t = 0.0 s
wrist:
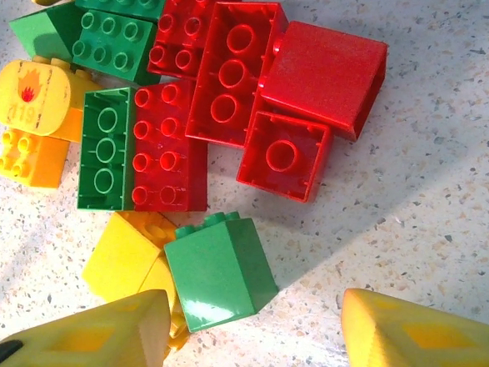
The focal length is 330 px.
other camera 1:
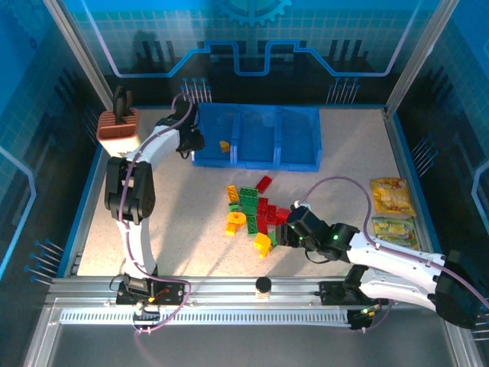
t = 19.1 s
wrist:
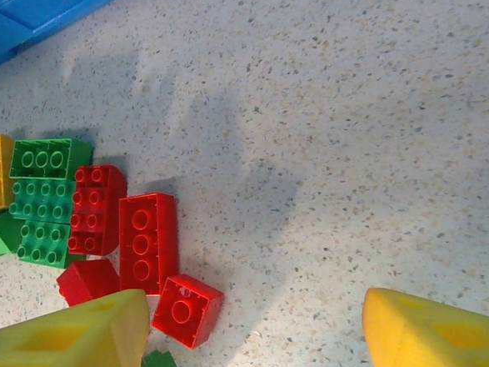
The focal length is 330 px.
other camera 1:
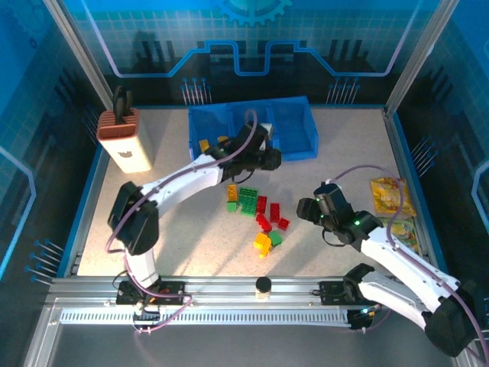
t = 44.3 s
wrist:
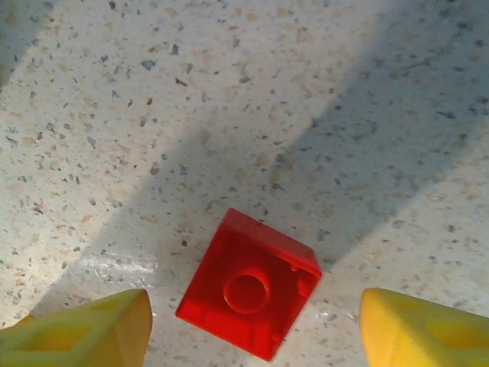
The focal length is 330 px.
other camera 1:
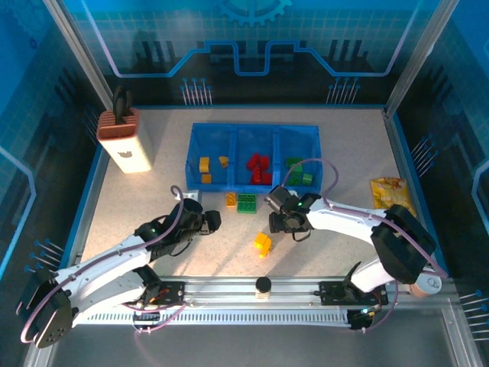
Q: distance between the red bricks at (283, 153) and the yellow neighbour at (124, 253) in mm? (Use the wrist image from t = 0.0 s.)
84

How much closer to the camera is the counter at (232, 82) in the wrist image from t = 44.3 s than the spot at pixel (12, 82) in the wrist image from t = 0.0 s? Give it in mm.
80

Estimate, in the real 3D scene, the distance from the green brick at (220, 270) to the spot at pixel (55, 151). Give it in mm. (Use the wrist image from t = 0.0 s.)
140

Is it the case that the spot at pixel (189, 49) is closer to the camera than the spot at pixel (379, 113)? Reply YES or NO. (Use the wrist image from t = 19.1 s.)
NO

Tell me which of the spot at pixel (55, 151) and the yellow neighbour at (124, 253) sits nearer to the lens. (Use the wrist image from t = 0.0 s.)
yellow neighbour at (124, 253)

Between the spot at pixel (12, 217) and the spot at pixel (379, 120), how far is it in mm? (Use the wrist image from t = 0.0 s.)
241

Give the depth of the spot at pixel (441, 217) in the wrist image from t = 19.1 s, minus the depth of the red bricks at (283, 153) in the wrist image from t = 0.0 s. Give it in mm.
34

